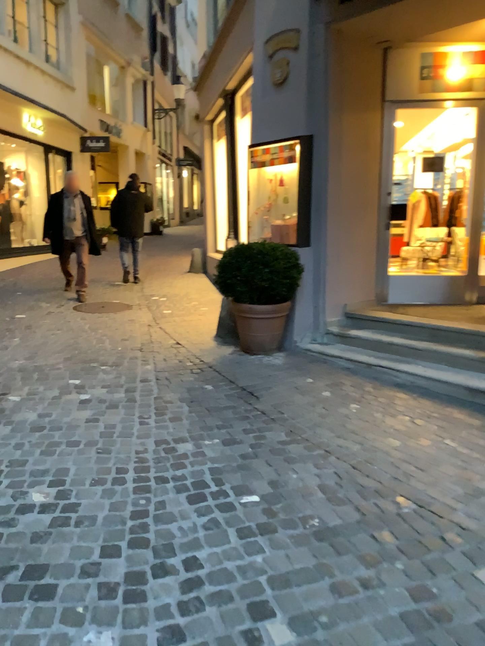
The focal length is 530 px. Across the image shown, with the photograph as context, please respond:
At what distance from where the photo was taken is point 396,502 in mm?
2426

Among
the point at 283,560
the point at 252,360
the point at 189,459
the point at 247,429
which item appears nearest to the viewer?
the point at 283,560

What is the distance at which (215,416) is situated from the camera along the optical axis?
11.1 ft

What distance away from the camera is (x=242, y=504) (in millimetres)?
2369

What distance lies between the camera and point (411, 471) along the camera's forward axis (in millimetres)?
2713

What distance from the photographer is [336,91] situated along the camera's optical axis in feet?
15.8

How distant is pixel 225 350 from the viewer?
15.9ft

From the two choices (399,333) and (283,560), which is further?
(399,333)

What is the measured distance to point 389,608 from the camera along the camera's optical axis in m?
1.77

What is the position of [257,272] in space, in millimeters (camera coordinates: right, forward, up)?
(136, 4492, 365)

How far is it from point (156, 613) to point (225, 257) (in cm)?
329

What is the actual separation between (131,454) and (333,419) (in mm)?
1297

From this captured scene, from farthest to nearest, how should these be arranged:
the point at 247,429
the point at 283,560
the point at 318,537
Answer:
the point at 247,429 → the point at 318,537 → the point at 283,560

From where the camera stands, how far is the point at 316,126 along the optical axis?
183 inches

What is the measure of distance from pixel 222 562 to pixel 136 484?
70cm

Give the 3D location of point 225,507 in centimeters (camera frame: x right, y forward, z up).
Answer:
(-7, 235, -84)

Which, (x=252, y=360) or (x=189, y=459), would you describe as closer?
(x=189, y=459)

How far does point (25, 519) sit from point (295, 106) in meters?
3.99

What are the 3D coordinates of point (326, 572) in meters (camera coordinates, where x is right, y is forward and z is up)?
(0.31, 1.94, -0.93)

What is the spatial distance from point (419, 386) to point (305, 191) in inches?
78.6

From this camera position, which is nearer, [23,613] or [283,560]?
[23,613]

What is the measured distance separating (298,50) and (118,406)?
136 inches

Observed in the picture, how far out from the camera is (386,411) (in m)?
3.51
